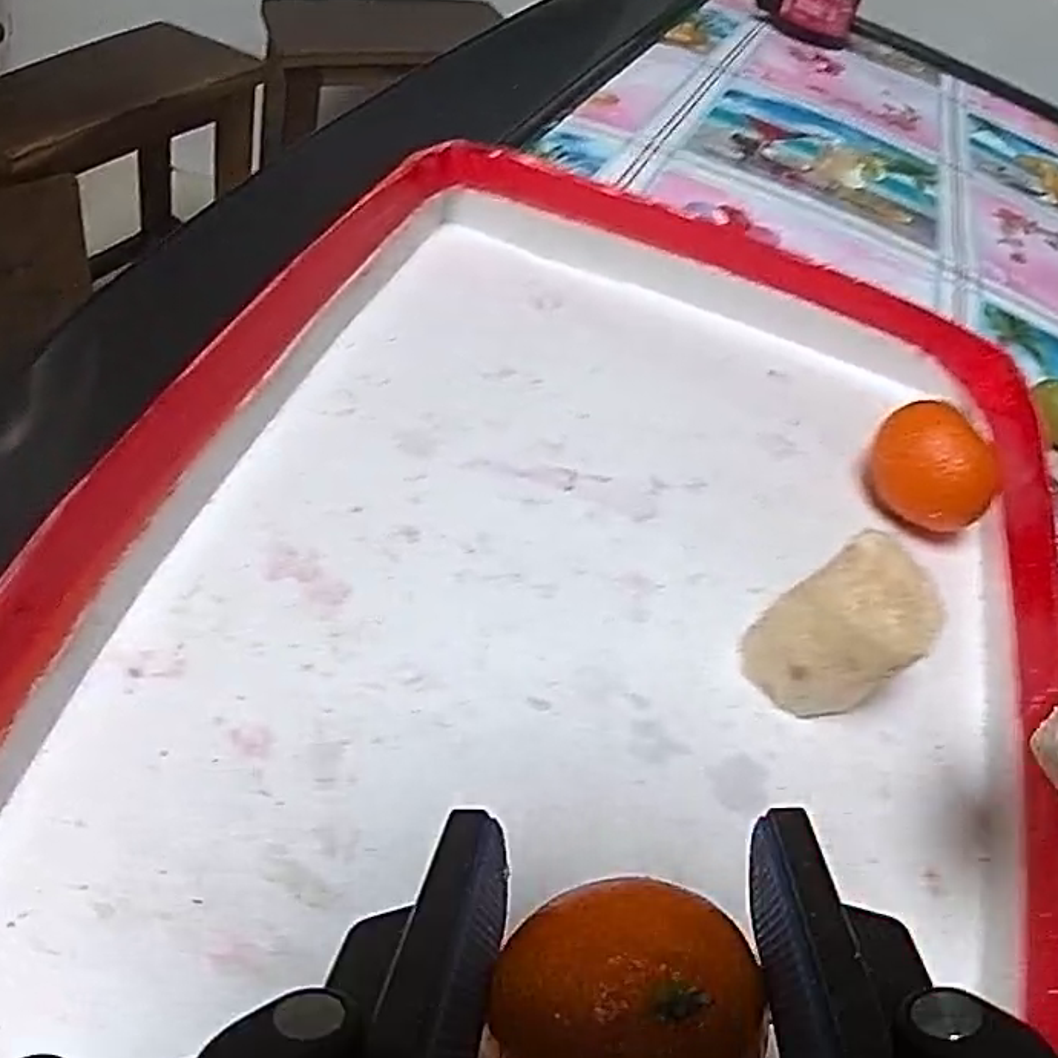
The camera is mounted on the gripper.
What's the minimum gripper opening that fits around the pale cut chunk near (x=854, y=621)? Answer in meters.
Roughly 0.027 m.
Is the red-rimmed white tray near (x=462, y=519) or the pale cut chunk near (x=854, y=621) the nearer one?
It looks like the pale cut chunk is nearer.
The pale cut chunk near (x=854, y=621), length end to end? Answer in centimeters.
around 4.3 cm
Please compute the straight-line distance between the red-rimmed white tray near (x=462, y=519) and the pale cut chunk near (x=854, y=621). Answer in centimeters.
Somewhere around 9.3 cm.
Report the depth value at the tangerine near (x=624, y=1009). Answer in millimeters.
It's roughly 97 mm from the lens.
